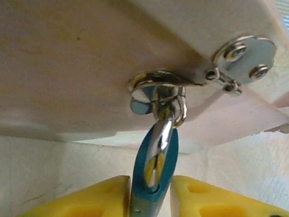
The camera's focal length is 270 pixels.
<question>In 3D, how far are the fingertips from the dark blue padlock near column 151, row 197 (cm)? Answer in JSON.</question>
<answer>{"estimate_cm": 2.0}</answer>
